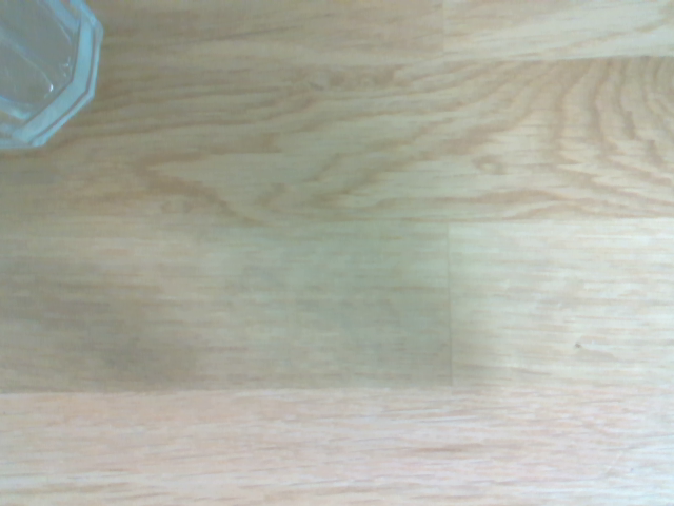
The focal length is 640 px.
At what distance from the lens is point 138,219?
8.46 inches

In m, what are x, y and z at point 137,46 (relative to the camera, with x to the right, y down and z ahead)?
(-0.066, -0.066, 0.211)

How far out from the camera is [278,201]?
211mm

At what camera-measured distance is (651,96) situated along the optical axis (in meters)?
0.202

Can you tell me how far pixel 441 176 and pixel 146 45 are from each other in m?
0.106

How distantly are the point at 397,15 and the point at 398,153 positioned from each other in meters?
0.044

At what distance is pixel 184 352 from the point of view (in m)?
0.215

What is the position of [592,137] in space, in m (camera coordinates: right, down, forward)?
(0.080, -0.034, 0.203)

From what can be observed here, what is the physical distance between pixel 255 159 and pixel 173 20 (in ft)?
0.172

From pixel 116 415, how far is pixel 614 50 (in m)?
0.201

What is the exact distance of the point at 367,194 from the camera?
0.209m

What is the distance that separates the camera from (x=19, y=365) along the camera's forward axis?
218 mm

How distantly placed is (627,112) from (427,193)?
67 mm

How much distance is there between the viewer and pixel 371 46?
0.680ft

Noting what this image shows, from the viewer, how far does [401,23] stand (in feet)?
0.678

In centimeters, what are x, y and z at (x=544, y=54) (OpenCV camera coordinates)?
(6.5, -6.1, 20.4)

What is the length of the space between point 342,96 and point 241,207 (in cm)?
4.9

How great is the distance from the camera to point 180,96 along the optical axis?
8.32 inches
